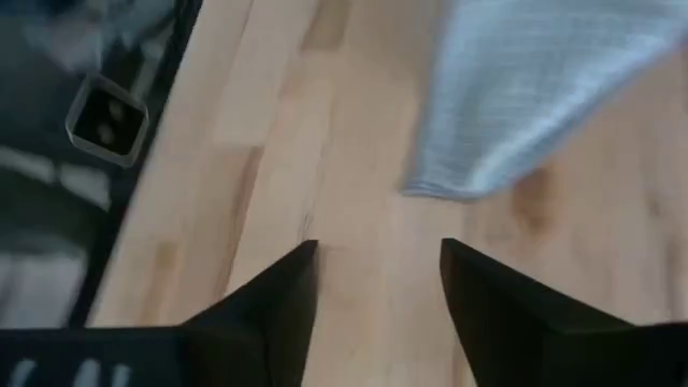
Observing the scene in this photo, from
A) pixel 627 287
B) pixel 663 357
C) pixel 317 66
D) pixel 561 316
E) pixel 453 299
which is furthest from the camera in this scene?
pixel 317 66

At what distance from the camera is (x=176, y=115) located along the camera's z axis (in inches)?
9.90

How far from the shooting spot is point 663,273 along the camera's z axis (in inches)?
5.63

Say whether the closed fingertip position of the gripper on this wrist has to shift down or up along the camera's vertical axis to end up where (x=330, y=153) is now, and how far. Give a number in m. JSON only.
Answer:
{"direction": "up", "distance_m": 0.043}

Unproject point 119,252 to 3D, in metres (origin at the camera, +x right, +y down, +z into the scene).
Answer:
(-0.152, 0.038, 0.229)

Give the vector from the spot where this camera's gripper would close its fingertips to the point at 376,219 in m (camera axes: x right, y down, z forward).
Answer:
(0.003, -0.005, 0.076)

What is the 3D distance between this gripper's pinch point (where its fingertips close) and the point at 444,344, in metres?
0.077

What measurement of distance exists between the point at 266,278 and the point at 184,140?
199 mm

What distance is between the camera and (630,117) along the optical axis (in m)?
0.164

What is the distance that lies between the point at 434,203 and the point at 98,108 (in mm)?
211

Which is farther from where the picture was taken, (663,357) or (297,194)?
(297,194)

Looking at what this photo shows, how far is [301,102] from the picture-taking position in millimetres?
222

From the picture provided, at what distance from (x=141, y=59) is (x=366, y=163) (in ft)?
0.622

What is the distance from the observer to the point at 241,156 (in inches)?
8.79

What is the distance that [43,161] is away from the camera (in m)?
0.197

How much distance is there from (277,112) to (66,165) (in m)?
0.130

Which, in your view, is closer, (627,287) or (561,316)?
(561,316)

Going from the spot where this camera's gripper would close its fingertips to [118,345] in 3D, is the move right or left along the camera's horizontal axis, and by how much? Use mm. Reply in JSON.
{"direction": "left", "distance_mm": 34}

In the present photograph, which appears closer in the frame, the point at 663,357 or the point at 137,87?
the point at 663,357

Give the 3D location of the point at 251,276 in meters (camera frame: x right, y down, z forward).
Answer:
(-0.056, 0.046, 0.196)

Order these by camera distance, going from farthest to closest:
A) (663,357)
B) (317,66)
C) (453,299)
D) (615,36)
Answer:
1. (317,66)
2. (615,36)
3. (453,299)
4. (663,357)

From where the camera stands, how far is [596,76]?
0.173 metres

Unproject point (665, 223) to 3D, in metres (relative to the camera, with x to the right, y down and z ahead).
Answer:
(0.135, 0.012, 0.148)

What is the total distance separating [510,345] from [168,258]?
0.207 meters

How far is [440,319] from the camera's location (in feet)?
0.531

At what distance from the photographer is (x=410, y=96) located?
0.202m

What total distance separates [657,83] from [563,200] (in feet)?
0.240
